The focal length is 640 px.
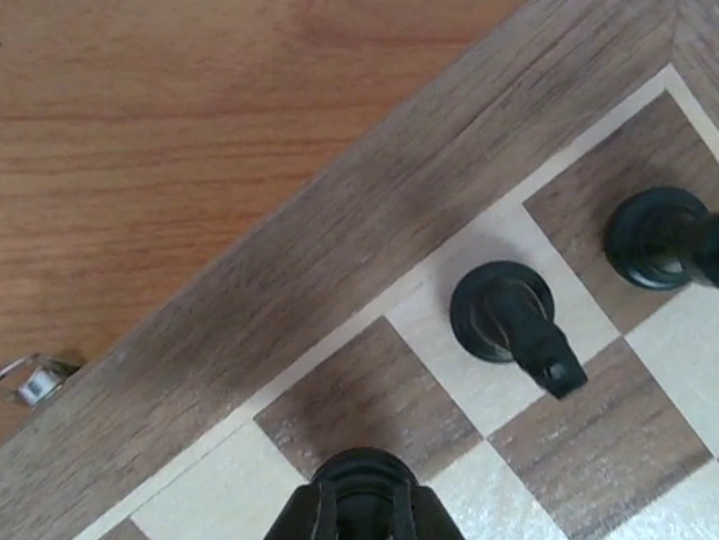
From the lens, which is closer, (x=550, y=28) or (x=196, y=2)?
(x=550, y=28)

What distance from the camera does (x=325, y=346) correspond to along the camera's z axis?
113mm

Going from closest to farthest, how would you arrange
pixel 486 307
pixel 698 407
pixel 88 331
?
1. pixel 486 307
2. pixel 698 407
3. pixel 88 331

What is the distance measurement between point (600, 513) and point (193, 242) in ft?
0.319

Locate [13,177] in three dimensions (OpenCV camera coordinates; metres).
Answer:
(-0.073, -0.020, 0.135)

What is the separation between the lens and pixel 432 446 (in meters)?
0.115

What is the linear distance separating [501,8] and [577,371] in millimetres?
81

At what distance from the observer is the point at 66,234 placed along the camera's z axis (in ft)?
0.446

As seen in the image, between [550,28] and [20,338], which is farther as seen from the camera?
[20,338]

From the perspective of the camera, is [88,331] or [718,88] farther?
[88,331]

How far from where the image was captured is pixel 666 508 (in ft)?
0.381

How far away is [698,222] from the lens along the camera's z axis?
88 mm

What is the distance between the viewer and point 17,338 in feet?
0.455

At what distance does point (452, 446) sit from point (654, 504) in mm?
40

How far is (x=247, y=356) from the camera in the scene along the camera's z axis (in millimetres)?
114

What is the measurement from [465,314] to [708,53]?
6.0cm

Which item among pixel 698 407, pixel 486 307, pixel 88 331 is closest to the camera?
pixel 486 307

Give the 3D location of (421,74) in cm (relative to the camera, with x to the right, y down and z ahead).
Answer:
(1.3, -4.0, 13.2)

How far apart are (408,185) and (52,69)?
0.261ft

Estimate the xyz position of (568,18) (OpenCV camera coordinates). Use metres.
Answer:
(0.035, -0.042, 0.107)

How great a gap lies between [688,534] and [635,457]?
0.062ft

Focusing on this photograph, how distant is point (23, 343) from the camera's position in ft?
0.455

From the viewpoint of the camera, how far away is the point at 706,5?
0.349ft
